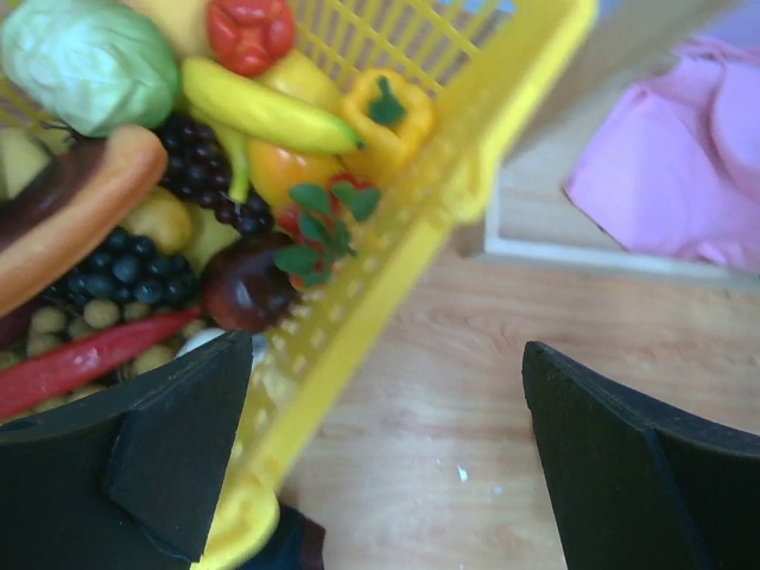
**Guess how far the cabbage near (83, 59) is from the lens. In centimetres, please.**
The camera is 27.7 centimetres from the cabbage near (83, 59).

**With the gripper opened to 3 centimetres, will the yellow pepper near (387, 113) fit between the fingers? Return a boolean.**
false

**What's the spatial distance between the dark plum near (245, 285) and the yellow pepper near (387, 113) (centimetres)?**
Just about 16.5 centimetres.

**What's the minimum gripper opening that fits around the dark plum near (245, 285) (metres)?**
0.064 metres

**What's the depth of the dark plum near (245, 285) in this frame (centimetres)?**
I'd say 34.5 centimetres.

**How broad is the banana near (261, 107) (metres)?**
roughly 0.034 metres

